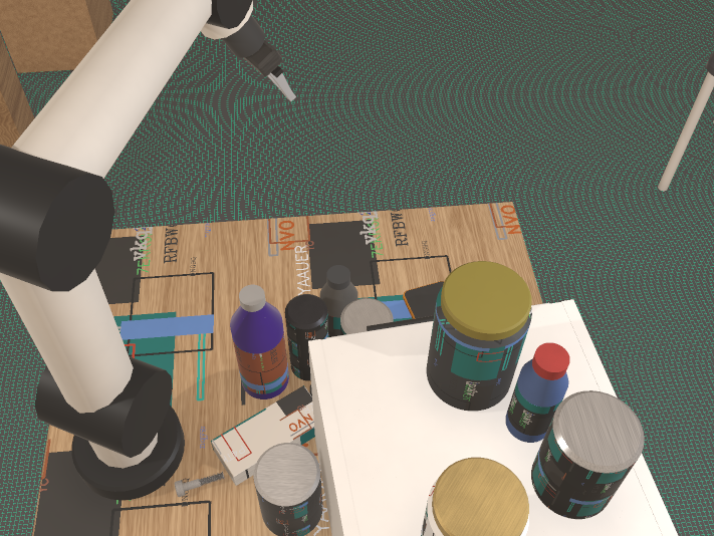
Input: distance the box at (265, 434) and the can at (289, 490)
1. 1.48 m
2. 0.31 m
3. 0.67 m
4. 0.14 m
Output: 4
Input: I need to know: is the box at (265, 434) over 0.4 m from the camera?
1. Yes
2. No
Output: 1
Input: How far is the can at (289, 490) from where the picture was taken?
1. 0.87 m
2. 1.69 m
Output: 1
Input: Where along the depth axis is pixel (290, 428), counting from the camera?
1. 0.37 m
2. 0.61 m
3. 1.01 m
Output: 3
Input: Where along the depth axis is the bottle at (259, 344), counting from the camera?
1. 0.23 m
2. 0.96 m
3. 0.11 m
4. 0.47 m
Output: 2
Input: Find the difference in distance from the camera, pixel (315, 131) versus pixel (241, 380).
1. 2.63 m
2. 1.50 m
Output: 2
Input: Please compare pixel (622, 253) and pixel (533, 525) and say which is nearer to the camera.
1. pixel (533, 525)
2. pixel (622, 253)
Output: 1
